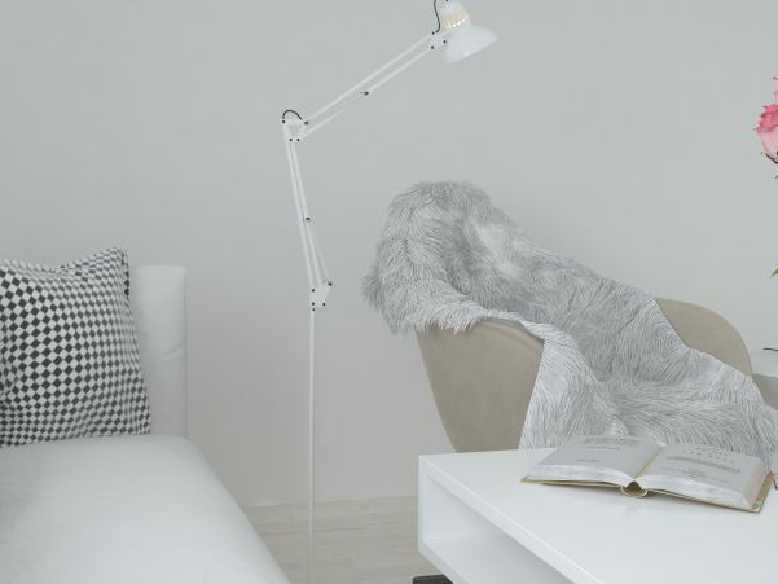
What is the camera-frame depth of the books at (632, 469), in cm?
177.3
